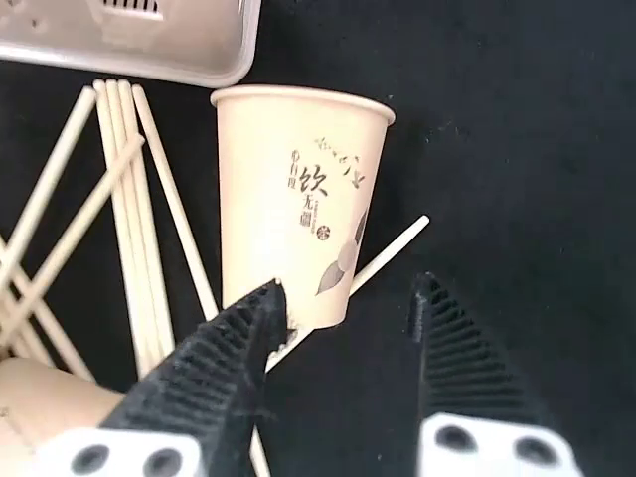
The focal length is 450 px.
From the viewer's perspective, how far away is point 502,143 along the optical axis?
218 mm

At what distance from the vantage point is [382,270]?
217mm

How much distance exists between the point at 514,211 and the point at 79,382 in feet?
0.702

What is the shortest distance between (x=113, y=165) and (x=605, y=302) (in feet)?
0.803

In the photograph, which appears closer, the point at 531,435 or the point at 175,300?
the point at 531,435

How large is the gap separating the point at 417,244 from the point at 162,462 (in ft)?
0.526

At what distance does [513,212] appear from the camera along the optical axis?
0.718 ft

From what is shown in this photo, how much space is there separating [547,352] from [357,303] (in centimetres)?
9.6

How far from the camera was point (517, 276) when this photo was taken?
0.720ft

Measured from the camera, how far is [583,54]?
0.220 meters

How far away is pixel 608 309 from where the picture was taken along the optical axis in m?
0.223

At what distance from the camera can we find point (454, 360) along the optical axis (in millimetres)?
99

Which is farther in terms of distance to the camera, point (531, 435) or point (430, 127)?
point (430, 127)

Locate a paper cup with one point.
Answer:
(292, 214)

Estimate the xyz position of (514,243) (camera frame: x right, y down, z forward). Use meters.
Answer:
(0.098, 0.006, 0.219)

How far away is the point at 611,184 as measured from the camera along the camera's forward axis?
0.728 ft

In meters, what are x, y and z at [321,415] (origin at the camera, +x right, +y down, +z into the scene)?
(0.005, 0.087, 0.215)

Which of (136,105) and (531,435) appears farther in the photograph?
(136,105)
